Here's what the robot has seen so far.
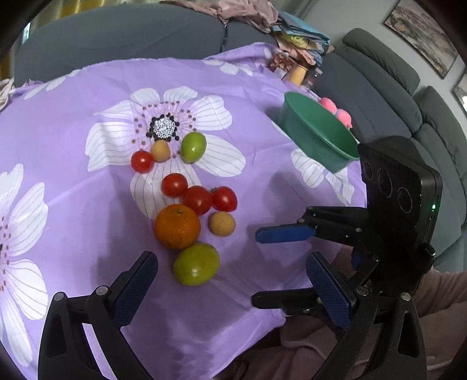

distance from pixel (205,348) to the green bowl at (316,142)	30.6 cm
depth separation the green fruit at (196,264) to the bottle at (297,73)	53.8 cm
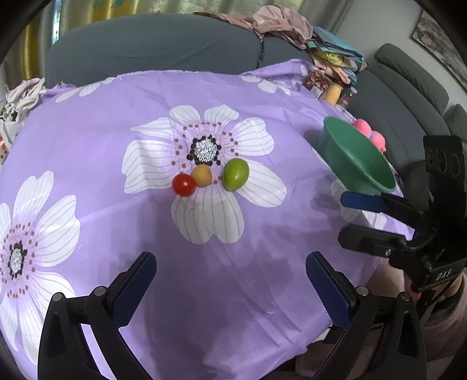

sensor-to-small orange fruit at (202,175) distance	20.9 cm
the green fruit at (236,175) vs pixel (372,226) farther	Pixel (372,226)
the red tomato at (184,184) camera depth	19.3 cm
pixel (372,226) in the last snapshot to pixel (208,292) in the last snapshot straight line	29.9 cm
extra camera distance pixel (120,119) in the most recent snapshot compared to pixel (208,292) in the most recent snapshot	9.8 cm
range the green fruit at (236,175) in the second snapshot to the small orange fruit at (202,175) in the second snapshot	4.0 cm
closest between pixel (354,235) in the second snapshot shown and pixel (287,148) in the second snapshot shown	Pixel (354,235) in the second snapshot shown
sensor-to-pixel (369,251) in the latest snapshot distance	9.0 cm
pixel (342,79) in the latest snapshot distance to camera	58.7 cm
